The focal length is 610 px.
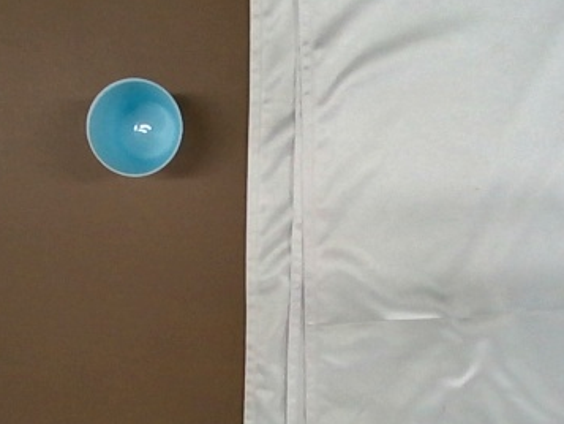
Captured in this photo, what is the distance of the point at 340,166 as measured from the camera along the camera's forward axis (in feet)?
1.882

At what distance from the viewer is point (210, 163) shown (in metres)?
0.565

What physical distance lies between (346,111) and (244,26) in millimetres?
121

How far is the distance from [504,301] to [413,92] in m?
0.215

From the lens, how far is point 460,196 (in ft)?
1.927

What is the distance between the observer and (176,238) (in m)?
0.568

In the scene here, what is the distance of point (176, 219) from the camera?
0.566m

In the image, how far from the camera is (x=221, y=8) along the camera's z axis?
0.552 meters

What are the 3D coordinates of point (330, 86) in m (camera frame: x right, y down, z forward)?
(0.043, -0.113, 0.566)

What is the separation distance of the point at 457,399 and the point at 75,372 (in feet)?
1.215

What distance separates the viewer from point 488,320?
0.601 meters

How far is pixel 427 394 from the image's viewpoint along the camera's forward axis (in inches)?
23.69

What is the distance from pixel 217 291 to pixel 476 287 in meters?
0.244

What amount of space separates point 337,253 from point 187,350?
17.0cm

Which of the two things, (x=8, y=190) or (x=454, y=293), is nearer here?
(x=8, y=190)

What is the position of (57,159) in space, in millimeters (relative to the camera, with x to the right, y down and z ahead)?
(-208, -49, 551)

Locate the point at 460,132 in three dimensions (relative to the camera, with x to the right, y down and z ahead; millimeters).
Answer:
(161, -72, 582)

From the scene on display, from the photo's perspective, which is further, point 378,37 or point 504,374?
point 504,374

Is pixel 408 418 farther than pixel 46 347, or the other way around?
pixel 408 418

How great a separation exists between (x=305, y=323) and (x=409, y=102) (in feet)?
0.740

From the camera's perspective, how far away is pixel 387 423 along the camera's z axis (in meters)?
0.601
